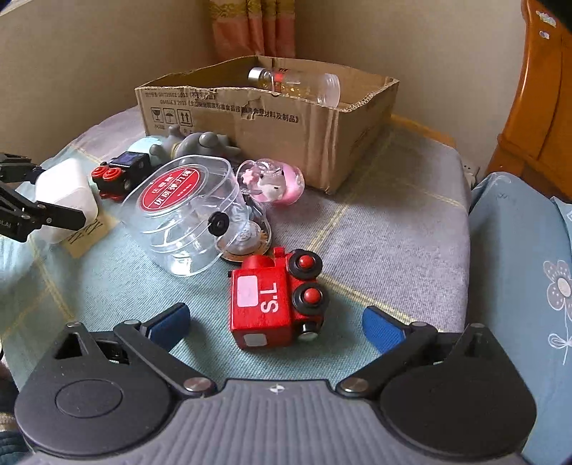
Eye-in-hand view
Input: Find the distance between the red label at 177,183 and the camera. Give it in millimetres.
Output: 157mm
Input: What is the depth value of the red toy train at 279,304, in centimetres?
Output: 12.3cm
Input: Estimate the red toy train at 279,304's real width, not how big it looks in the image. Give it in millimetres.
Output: 46mm
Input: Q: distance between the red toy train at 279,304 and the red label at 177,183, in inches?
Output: 3.9in
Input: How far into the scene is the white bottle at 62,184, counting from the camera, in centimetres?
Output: 17.5cm
